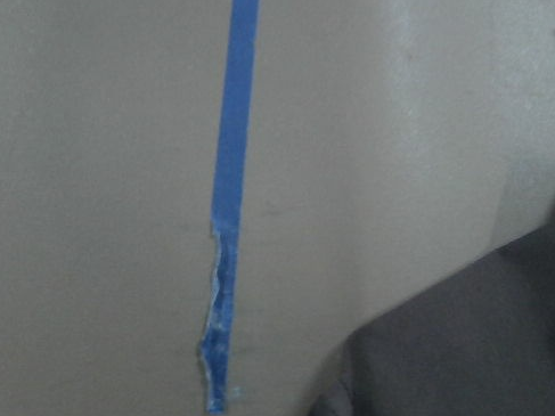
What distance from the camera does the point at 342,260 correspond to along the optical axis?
0.582 feet

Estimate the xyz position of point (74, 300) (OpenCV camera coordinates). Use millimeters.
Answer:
(-64, 29, 173)

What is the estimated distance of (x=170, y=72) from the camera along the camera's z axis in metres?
0.193

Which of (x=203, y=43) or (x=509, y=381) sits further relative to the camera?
(x=203, y=43)

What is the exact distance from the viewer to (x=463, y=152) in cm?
18.8

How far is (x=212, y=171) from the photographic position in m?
0.184

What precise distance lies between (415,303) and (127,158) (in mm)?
109

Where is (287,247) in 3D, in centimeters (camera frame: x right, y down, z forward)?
(0.3, 1.3, 17.8)

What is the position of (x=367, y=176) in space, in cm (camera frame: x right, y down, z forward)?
(3.2, -1.1, 18.5)

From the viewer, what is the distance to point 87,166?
184 millimetres

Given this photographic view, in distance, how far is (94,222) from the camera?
179mm

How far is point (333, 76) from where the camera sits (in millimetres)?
194

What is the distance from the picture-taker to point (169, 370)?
0.168m

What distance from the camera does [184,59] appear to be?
0.195 m

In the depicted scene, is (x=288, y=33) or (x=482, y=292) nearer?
(x=482, y=292)

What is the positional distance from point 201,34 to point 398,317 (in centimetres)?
12.4

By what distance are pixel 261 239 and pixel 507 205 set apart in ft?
0.286

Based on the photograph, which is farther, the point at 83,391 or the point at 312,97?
the point at 312,97

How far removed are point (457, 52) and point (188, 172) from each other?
111 millimetres

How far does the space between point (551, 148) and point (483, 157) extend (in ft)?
0.085

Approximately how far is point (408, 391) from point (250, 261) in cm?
6.5
